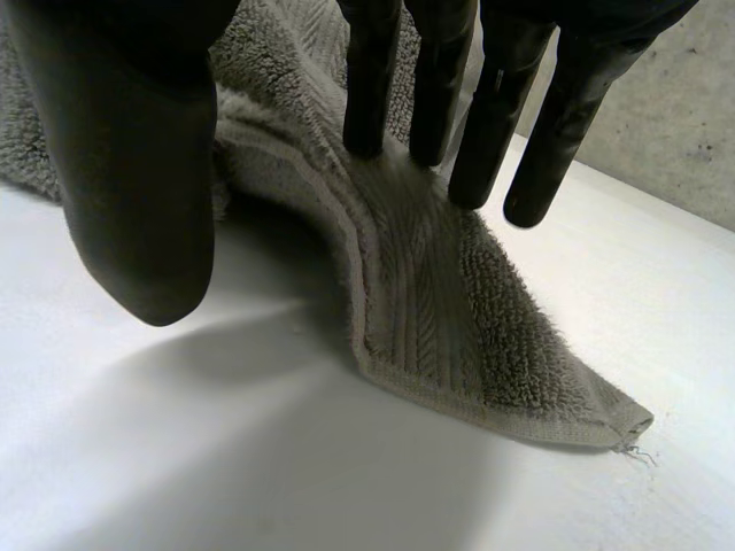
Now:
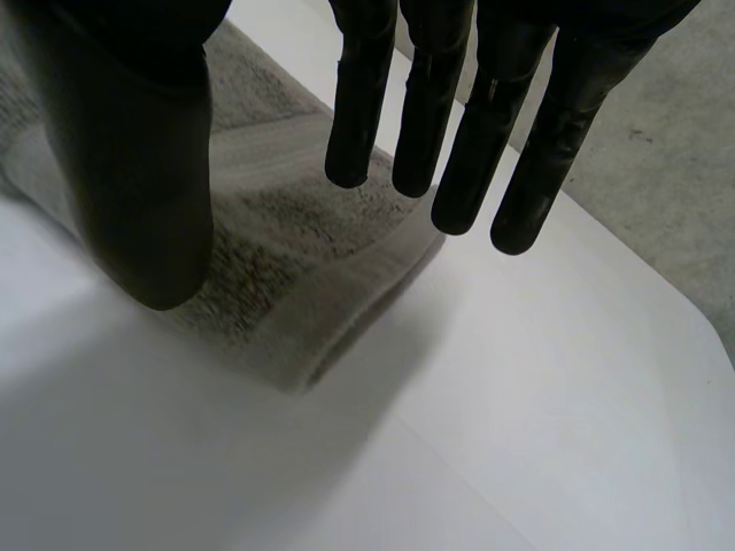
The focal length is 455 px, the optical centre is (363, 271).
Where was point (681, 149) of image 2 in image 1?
out of view
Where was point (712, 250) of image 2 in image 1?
out of view
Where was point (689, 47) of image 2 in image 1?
out of view
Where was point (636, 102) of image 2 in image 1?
out of view
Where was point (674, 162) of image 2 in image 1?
out of view
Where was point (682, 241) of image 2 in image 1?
out of view
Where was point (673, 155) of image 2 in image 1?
out of view
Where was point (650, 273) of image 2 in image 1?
out of view
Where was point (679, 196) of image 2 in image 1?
out of view
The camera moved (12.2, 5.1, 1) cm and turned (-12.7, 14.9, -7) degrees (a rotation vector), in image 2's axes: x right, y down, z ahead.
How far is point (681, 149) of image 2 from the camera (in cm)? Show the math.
In image 1: out of view, so can't triangulate
Depth ≈ 54.1 cm
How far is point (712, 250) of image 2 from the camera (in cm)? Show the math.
In image 1: out of view, so can't triangulate
Depth ≈ 56.3 cm
